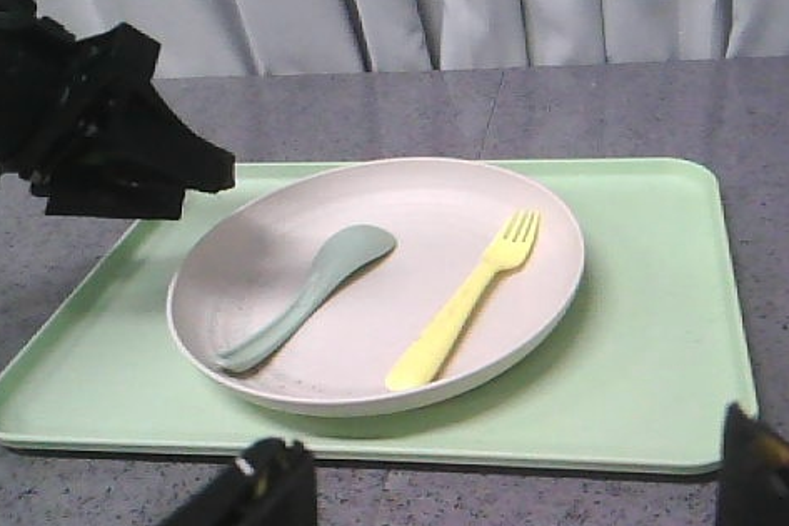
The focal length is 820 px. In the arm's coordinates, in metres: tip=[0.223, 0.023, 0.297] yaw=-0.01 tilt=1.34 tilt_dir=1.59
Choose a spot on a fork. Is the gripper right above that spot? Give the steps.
Fork: pixel (464, 304)
Going straight down, the gripper lands: below the image
Gap right in the image ≈ -0.043 m
Gap up in the image ≈ 0.278 m
Image right, in the arm's axes = (cos(yaw), sin(yaw)) = (cos(-0.01), sin(-0.01)) = (1.000, -0.010)
Image up, in the arm's axes = (-sin(yaw), cos(yaw)) = (0.010, 1.000)
Move = gap right * image right + gap up * image up = -0.043 * (1.000, -0.010) + 0.278 * (0.010, 1.000) = (-0.040, 0.278) m
Target = tip + move = (0.223, 0.023) + (-0.040, 0.278) = (0.183, 0.301) m
Distance to move = sqrt((-0.040)^2 + 0.278^2) = 0.281 m
Lined up (within 0.02 m)? 0.281 >= 0.02, so no
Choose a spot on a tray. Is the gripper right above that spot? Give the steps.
Tray: pixel (649, 304)
Going straight down, the gripper lands: below the image
Gap right in the image ≈ 0.057 m
Gap up in the image ≈ 0.280 m
Image right, in the arm's axes = (cos(yaw), sin(yaw)) = (cos(-0.01), sin(-0.01)) = (1.000, -0.010)
Image up, in the arm's axes = (-sin(yaw), cos(yaw)) = (0.010, 1.000)
Move = gap right * image right + gap up * image up = 0.057 * (1.000, -0.010) + 0.280 * (0.010, 1.000) = (0.060, 0.279) m
Target = tip + move = (0.223, 0.023) + (0.060, 0.279) = (0.283, 0.302) m
Distance to move = sqrt(0.060^2 + 0.279^2) = 0.285 m
Lined up (within 0.02 m)? 0.285 >= 0.02, so no
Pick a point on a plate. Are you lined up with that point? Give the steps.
Plate: pixel (552, 263)
Going straight down, the gripper lands: below the image
Gap right in the image ≈ 0.008 m
Gap up in the image ≈ 0.309 m
Image right, in the arm's axes = (cos(yaw), sin(yaw)) = (cos(-0.01), sin(-0.01)) = (1.000, -0.010)
Image up, in the arm's axes = (-sin(yaw), cos(yaw)) = (0.010, 1.000)
Move = gap right * image right + gap up * image up = 0.008 * (1.000, -0.010) + 0.309 * (0.010, 1.000) = (0.011, 0.309) m
Target = tip + move = (0.223, 0.023) + (0.011, 0.309) = (0.234, 0.332) m
Distance to move = sqrt(0.011^2 + 0.309^2) = 0.309 m
Lined up (within 0.02 m)? 0.309 >= 0.02, so no
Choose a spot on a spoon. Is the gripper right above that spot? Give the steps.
Spoon: pixel (299, 304)
Going straight down, the gripper lands: below the image
Gap right in the image ≈ -0.135 m
Gap up in the image ≈ 0.289 m
Image right, in the arm's axes = (cos(yaw), sin(yaw)) = (cos(-0.01), sin(-0.01)) = (1.000, -0.010)
Image up, in the arm's axes = (-sin(yaw), cos(yaw)) = (0.010, 1.000)
Move = gap right * image right + gap up * image up = -0.135 * (1.000, -0.010) + 0.289 * (0.010, 1.000) = (-0.132, 0.290) m
Target = tip + move = (0.223, 0.023) + (-0.132, 0.290) = (0.091, 0.313) m
Distance to move = sqrt((-0.132)^2 + 0.290^2) = 0.319 m
Lined up (within 0.02 m)? 0.319 >= 0.02, so no
